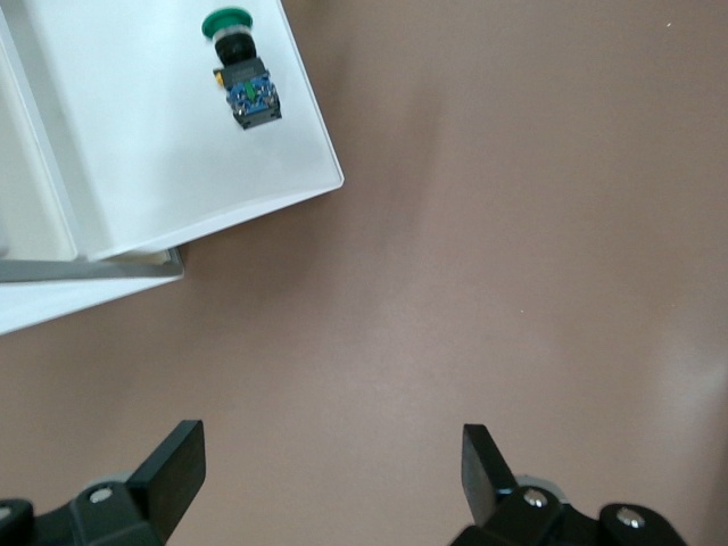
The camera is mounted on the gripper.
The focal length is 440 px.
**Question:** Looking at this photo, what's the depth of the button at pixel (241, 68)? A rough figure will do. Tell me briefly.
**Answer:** Around 13 inches.

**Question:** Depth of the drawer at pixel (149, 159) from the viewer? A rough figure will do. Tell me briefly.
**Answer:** Around 14 inches.

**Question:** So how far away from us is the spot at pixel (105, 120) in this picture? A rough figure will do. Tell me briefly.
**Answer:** Roughly 13 inches.

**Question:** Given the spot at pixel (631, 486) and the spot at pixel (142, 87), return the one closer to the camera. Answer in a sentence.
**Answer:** The nearer one is the spot at pixel (142, 87).

